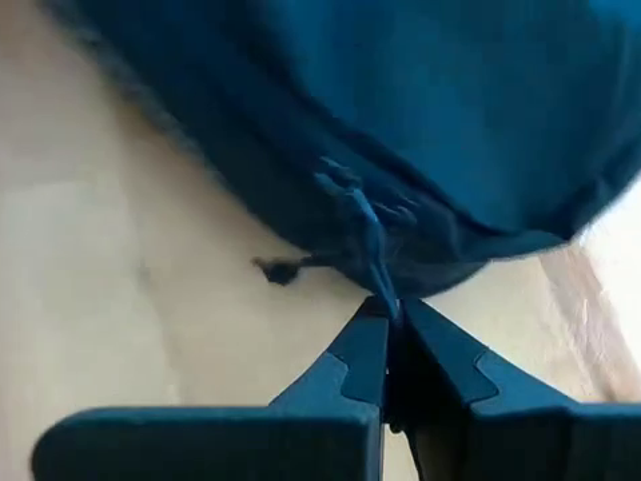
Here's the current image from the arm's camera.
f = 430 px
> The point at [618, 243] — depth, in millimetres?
approximately 217 millimetres
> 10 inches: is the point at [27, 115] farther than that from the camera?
no
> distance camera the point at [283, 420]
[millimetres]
approximately 35 millimetres
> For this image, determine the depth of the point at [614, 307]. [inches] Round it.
approximately 8 inches
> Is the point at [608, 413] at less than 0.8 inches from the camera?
no
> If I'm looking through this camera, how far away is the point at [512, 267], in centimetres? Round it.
approximately 20 centimetres
